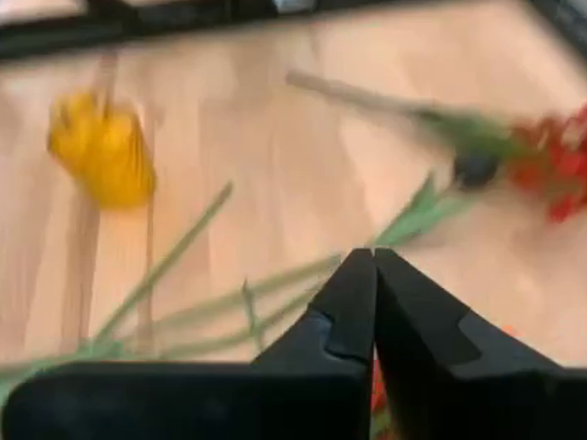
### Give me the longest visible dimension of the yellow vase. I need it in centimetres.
10.0 cm.

